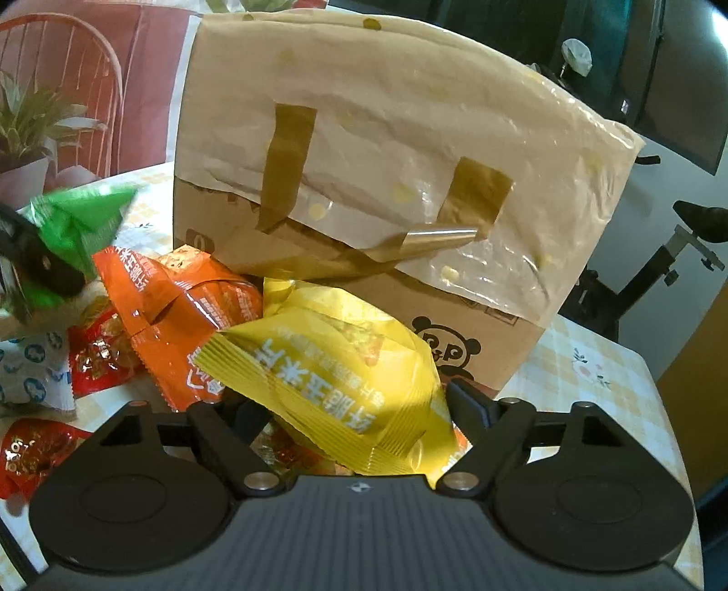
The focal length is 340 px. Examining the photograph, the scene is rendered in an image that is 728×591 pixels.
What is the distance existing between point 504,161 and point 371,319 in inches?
3.99

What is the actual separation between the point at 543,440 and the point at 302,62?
0.21m

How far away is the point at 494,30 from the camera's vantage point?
1.09 m

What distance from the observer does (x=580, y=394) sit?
11.16 inches

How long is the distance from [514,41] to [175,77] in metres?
1.51

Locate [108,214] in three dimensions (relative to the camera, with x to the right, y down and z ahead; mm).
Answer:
(-167, -58, 173)

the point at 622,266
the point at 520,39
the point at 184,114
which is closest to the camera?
the point at 184,114

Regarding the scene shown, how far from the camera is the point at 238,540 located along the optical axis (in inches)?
1.55

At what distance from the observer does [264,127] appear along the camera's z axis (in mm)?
181

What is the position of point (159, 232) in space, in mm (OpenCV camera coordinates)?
(-228, -79, 329)

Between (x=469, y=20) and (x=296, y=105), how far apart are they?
1506 mm

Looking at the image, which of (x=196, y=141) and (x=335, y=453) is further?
(x=196, y=141)

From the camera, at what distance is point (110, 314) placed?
0.19 meters

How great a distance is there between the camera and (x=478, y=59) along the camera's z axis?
0.408 feet

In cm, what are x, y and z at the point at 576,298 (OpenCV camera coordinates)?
(69.0, -1.2, 93.3)

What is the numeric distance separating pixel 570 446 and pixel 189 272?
0.599 ft

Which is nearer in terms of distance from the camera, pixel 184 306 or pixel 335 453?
pixel 335 453

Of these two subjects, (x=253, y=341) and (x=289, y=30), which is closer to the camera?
(x=253, y=341)

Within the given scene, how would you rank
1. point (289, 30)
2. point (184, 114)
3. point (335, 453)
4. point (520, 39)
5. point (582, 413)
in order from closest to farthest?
point (582, 413)
point (335, 453)
point (289, 30)
point (184, 114)
point (520, 39)

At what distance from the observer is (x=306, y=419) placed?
0.10m

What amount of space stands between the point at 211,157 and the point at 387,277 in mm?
149

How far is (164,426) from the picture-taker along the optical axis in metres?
0.08

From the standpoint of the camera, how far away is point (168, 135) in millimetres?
529
